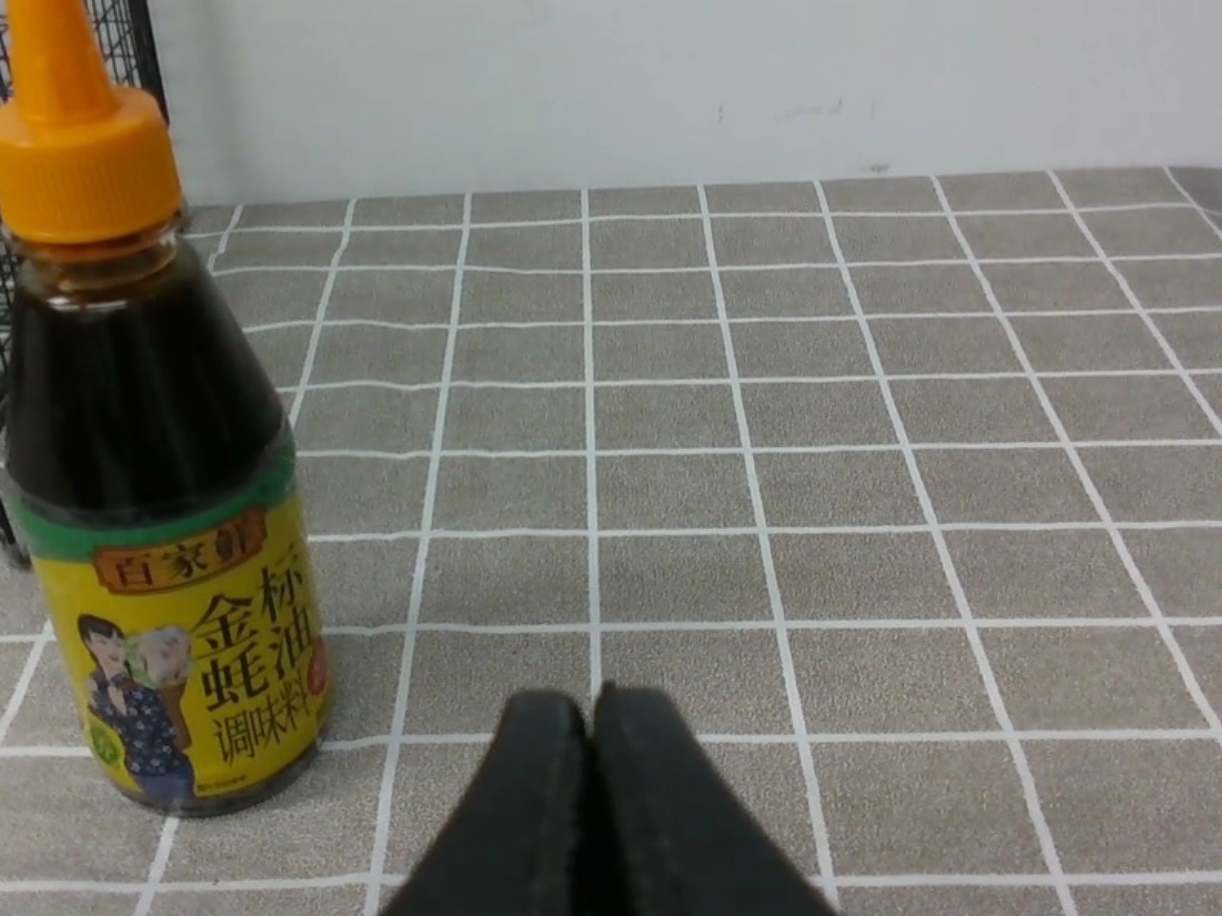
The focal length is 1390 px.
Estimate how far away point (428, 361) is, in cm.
48.7
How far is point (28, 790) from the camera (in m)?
0.33
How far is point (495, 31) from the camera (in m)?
0.56
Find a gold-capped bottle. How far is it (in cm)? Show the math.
Position in the image: (148, 424)
Opposite edges: (8, 404), (257, 360)
Span in pixels = sqrt((257 - 8)**2 + (404 - 360)**2) = 253 px
Actual span ~ 4.8 cm
Depth = focal length * actual span / span in pixels = 1390 * 4.8 / 253 = 26.4 cm
